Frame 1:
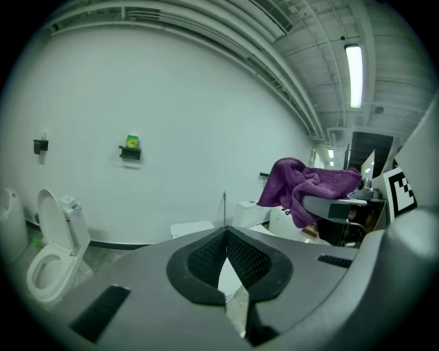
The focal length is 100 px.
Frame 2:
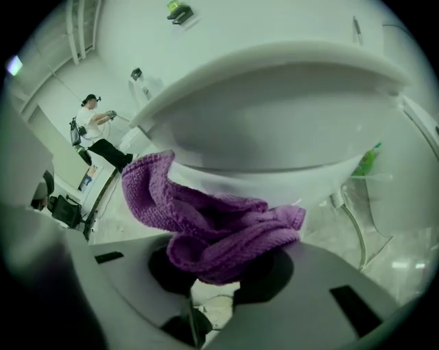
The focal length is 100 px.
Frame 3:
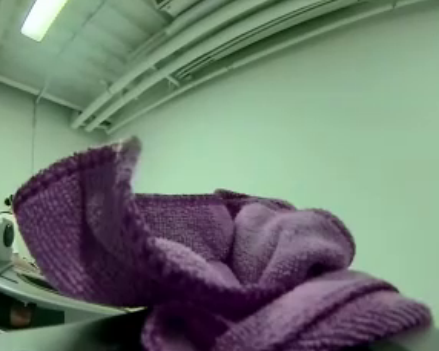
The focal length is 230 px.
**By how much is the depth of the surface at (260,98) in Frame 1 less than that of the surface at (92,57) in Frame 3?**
0.78 m

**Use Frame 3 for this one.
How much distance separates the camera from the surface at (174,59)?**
1.96 m

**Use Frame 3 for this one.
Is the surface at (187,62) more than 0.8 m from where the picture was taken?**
yes

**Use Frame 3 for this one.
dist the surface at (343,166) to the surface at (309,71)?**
0.80 m

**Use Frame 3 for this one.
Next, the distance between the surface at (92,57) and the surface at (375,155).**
2.71 m

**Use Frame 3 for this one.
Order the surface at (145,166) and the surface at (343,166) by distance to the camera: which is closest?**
the surface at (343,166)

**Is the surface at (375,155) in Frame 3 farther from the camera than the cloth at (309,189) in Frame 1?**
yes

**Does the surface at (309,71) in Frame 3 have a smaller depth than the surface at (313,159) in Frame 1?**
yes

